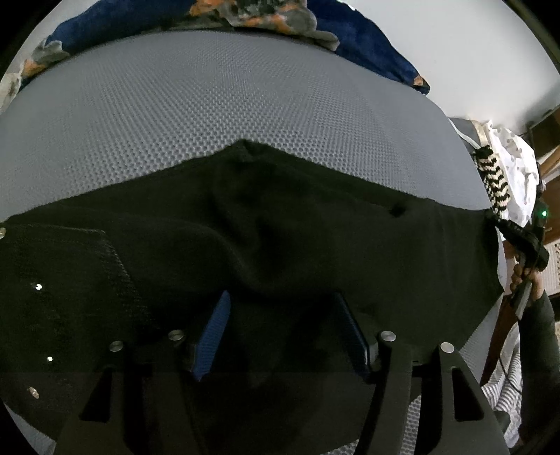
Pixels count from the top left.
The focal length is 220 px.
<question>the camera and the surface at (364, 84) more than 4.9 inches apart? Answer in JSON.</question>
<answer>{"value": true}</answer>
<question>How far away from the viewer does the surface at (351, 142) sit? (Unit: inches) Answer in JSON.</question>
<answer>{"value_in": 8.6}</answer>
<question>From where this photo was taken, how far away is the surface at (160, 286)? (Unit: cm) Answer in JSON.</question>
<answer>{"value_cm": 10.5}</answer>
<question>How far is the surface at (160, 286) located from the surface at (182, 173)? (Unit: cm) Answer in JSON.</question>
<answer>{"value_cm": 8.0}</answer>
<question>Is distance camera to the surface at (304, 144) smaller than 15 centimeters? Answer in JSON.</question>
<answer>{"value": false}</answer>
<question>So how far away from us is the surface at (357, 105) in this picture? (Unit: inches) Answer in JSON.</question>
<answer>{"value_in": 10.0}</answer>
